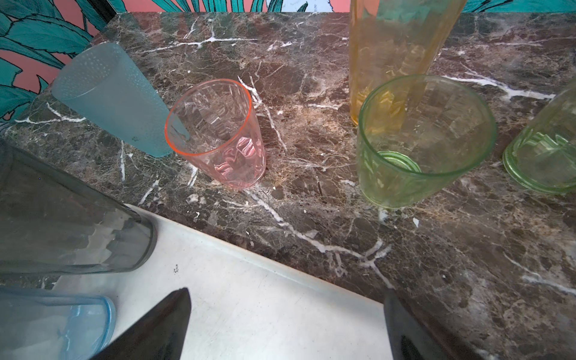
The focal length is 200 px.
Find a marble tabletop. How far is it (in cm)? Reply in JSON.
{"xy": [467, 249], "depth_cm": 18.2}
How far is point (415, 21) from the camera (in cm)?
13.7
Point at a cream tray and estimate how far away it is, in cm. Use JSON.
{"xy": [218, 265], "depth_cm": 21.5}
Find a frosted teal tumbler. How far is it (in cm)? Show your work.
Location: (112, 97)
Endpoints: (104, 130), (141, 72)
Size in pixels = √((141 − 104)² + (130 − 72)²) = 69 px
Physical size ≈ 7.5 cm
Distance from the camera = focal length × physical size ÷ size in pixels = 200 × 7.5 ÷ 69 = 21.7 cm
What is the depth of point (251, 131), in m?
0.183
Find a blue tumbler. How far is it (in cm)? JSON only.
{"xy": [52, 324], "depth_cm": 16.2}
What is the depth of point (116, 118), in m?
0.222
